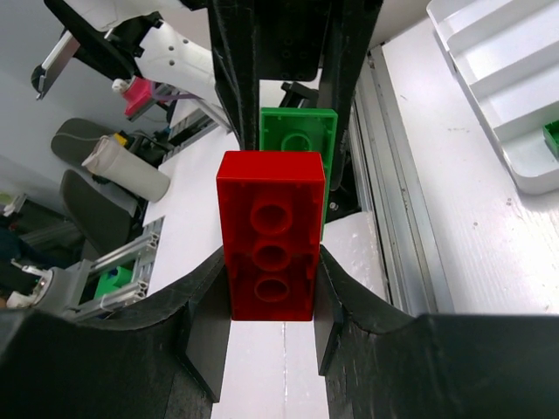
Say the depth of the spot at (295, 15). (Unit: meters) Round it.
0.17
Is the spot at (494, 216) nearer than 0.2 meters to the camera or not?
No.
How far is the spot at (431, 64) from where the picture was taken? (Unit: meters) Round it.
0.53
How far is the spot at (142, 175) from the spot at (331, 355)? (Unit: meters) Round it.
0.84
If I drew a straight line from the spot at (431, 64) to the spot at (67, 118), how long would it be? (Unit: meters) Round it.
2.77
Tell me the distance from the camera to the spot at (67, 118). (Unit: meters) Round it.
2.53
